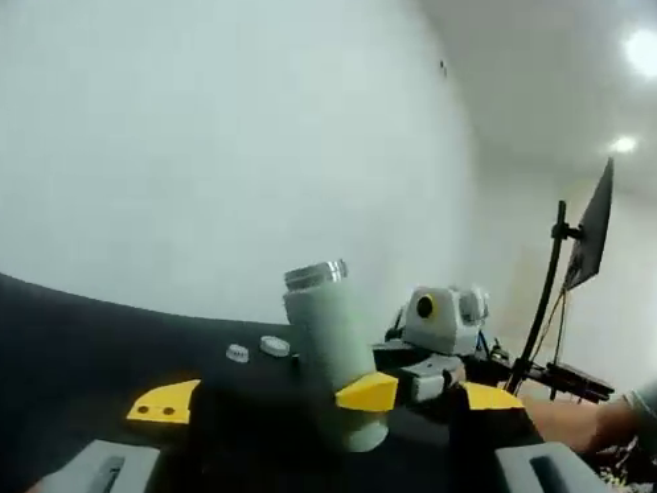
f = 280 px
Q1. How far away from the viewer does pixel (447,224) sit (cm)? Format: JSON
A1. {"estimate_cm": 175.6}

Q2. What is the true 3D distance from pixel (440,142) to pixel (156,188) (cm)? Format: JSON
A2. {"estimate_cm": 147.5}

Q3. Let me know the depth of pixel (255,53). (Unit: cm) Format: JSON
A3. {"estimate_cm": 52.6}

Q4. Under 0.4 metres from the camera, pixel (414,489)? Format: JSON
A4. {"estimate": true}

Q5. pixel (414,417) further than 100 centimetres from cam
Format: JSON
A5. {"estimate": false}

